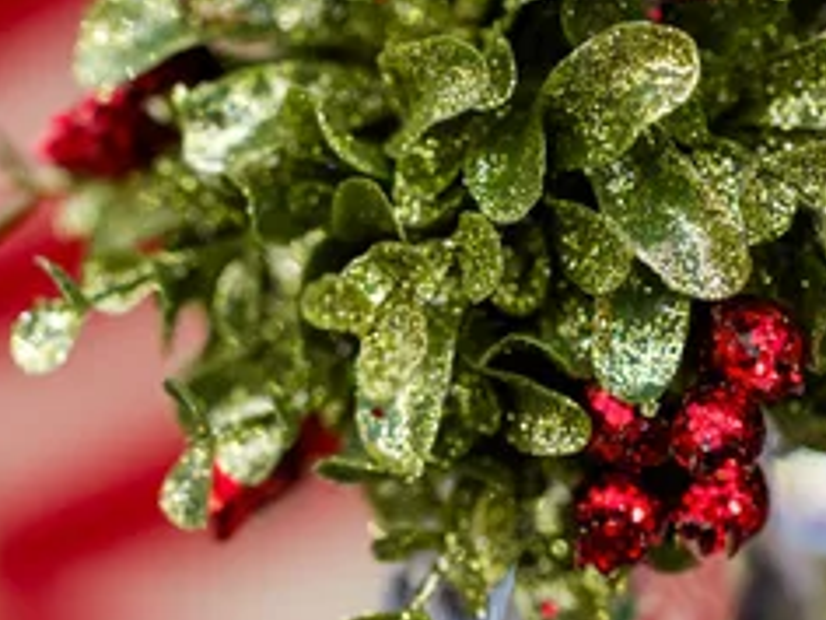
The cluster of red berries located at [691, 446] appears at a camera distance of 10.9in.
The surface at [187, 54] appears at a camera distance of 12.0in.
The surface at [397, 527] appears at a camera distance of 11.7in.
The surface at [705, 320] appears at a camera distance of 11.1in.
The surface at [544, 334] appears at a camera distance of 11.2in.
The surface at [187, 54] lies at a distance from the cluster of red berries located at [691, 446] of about 2.3in.
